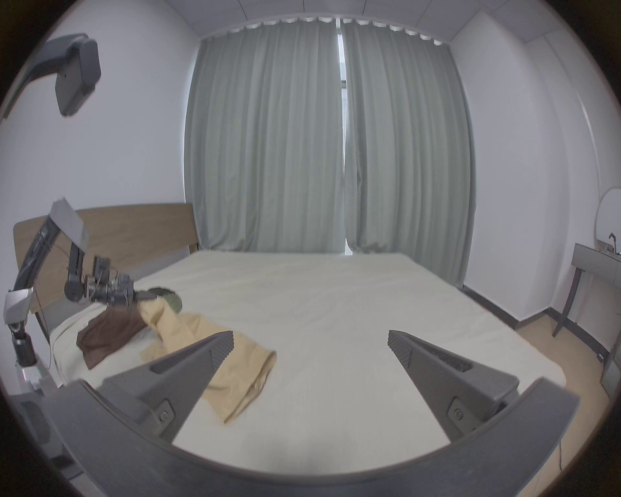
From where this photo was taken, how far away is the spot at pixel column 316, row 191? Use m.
1.363
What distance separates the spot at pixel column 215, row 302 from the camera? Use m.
0.663
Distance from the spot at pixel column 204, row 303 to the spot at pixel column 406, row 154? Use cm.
177.6
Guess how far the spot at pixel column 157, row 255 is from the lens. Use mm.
998
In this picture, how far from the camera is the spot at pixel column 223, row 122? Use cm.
121.2
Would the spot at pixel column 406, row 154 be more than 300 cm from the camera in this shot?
no
